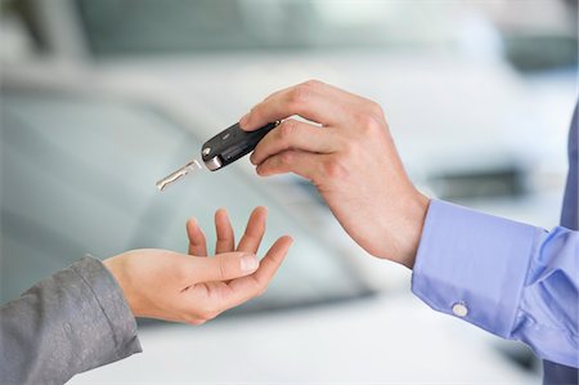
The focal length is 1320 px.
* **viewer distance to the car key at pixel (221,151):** 107.9 centimeters
